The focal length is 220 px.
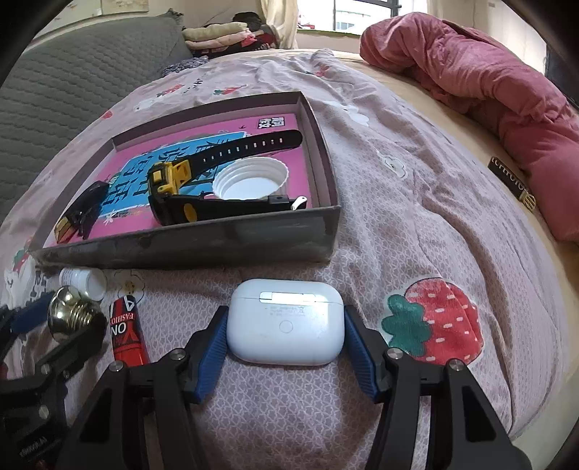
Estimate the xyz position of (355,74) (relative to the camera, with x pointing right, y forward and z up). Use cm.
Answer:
(14.7, 34.4, 38.3)

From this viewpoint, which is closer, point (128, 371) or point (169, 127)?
point (128, 371)

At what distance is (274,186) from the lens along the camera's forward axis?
0.468 feet

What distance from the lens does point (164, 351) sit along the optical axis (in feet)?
0.329

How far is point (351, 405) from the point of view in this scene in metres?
0.081

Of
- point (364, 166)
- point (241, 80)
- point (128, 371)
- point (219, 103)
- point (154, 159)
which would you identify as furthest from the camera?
point (241, 80)

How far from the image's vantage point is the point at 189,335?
0.108 metres

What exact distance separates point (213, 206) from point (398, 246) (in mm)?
106

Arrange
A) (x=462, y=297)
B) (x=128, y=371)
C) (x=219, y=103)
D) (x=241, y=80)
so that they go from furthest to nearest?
(x=241, y=80) > (x=219, y=103) > (x=462, y=297) > (x=128, y=371)

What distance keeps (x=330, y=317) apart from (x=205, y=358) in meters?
0.058

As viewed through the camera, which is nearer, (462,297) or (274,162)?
(462,297)

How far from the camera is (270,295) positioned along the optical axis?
10.4 centimetres

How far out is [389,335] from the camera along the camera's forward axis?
0.096 metres

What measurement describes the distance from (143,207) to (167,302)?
92 mm

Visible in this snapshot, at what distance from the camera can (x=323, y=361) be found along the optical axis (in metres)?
0.092

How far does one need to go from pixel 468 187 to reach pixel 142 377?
28.0cm

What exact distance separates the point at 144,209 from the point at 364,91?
0.380 m

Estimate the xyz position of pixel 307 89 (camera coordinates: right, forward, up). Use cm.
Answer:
(3.6, 32.3, 29.9)

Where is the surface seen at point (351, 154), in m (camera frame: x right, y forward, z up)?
(0.060, 0.186, 0.092)

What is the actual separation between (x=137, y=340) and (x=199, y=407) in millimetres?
51

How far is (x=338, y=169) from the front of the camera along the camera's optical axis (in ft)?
0.502

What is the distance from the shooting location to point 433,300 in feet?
0.327

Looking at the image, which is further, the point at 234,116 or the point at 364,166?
the point at 234,116
